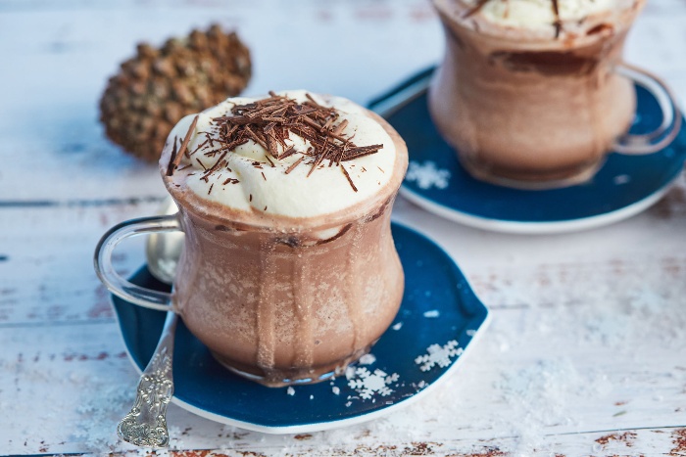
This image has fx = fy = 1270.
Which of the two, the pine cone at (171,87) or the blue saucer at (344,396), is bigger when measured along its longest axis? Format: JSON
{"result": "blue saucer"}

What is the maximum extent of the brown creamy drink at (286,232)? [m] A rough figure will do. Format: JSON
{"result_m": 0.11}

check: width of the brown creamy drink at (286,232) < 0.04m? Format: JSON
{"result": false}

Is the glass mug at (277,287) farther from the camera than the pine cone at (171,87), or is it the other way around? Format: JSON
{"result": "pine cone"}

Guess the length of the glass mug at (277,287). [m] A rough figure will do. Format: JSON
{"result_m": 0.12}

